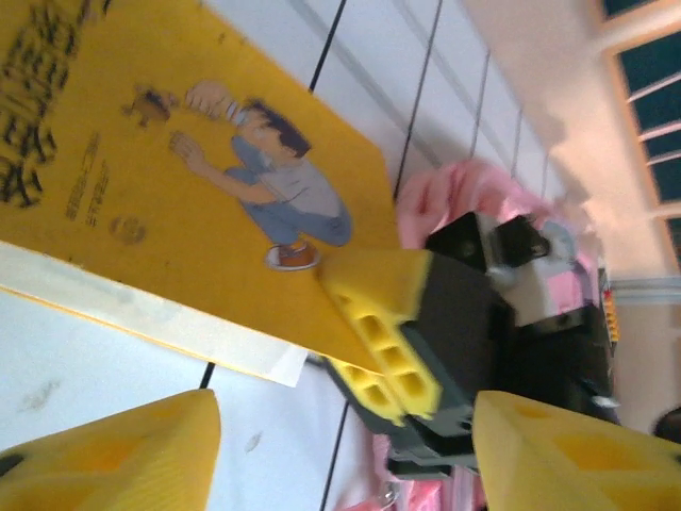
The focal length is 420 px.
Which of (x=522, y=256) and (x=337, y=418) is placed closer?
(x=522, y=256)

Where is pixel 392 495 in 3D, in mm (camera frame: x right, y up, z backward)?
(35, -154, -271)

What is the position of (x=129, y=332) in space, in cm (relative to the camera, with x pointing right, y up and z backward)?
(-8.7, -3.1, -17.3)

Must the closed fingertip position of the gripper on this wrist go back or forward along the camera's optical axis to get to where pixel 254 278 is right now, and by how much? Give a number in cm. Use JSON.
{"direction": "forward", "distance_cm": 4.0}

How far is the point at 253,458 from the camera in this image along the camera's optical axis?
211 millimetres

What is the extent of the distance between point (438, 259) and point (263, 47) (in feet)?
0.547

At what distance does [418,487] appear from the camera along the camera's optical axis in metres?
0.265

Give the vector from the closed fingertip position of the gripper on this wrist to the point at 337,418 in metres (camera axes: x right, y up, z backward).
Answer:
(-0.002, -0.064, -0.162)

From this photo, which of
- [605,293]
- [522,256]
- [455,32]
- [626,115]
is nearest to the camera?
[522,256]

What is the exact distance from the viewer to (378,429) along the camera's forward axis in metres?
0.171

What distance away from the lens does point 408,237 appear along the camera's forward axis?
27.0 cm

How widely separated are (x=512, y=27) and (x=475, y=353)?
1.420 ft

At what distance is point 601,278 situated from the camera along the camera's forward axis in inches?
28.41

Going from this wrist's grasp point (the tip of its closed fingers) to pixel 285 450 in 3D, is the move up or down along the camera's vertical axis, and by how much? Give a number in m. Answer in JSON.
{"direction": "down", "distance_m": 0.070}

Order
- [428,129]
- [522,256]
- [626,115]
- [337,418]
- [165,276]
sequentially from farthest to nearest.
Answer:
[626,115], [428,129], [337,418], [522,256], [165,276]

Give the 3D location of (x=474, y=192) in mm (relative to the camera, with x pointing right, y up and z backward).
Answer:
(96, 47, -299)

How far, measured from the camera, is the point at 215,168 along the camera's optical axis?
139 mm

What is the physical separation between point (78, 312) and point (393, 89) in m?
0.272

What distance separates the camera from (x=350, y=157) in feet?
0.645

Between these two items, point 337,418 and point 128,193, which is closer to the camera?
point 128,193

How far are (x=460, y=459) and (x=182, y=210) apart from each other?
0.131 m

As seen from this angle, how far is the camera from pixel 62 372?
0.509 feet

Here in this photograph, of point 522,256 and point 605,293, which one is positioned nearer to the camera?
point 522,256

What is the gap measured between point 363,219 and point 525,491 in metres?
0.129

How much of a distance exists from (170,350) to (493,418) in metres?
0.147

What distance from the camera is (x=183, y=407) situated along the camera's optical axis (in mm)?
81

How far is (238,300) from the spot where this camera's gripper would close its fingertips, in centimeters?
5.0
